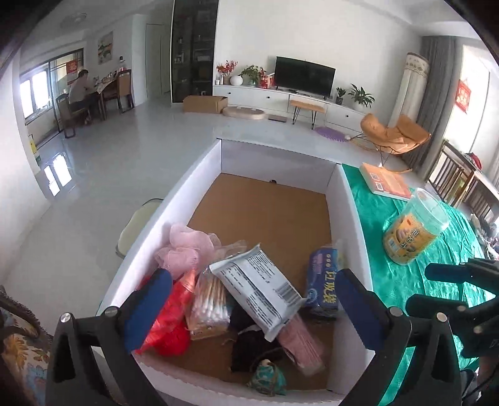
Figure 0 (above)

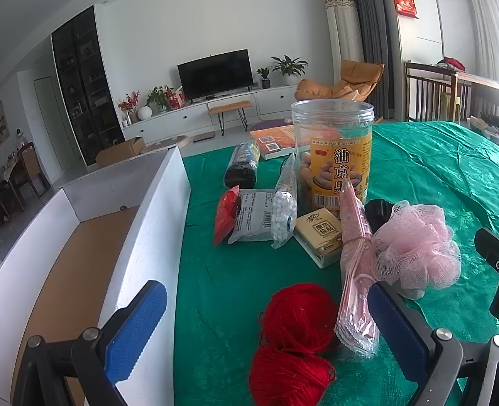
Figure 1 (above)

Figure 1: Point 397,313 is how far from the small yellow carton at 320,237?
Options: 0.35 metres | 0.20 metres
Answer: 0.20 metres
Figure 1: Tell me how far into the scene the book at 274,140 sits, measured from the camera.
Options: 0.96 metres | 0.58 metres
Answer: 0.58 metres
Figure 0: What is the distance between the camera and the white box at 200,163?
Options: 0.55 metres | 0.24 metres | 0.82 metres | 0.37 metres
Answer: 0.37 metres
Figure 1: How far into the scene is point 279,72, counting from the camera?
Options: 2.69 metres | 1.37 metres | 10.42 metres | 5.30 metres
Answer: 2.69 metres
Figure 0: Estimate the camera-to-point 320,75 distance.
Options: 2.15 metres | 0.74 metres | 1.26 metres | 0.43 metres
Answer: 2.15 metres
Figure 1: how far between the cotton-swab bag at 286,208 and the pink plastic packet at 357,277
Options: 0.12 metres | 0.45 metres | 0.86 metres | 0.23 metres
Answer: 0.12 metres
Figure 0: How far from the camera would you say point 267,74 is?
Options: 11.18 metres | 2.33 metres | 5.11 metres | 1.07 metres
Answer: 2.33 metres
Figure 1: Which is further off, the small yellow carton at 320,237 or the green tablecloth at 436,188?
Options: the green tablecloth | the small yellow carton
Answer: the green tablecloth
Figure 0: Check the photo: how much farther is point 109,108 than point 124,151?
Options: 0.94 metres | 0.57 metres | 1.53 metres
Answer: 0.94 metres
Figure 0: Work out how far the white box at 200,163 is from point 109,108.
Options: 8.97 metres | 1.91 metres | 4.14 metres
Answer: 4.14 metres
